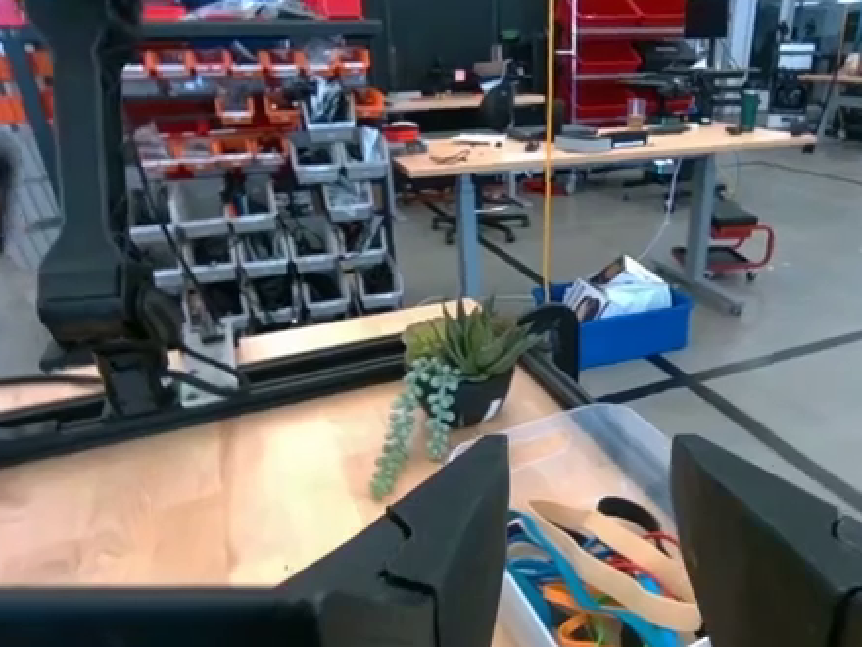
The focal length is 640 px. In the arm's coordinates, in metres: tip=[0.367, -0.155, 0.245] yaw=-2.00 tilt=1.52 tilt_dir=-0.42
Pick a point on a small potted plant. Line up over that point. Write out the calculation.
Small potted plant: at (465, 346)
Going straight down, the gripper lands: below the image
Offset right in the image ≈ -0.068 m
Offset up in the image ≈ 0.398 m
Image right, in the arm's axes = (cos(yaw), sin(yaw)) = (cos(-2.00), sin(-2.00)) = (-0.416, -0.909)
Image up, in the arm's axes = (-sin(yaw), cos(yaw)) = (0.909, -0.416)
Move = offset right × image right + offset up × image up = -0.068 × (-0.416, -0.909) + 0.398 × (0.909, -0.416) = (0.390, -0.104) m
Target = tip + move = (0.367, -0.155) + (0.390, -0.104) = (0.757, -0.259) m
Distance to move = √(0.390² + (-0.104)²) = 0.404 m
Already lined up (within 0.02 m)? 0.404 ≥ 0.02, so no
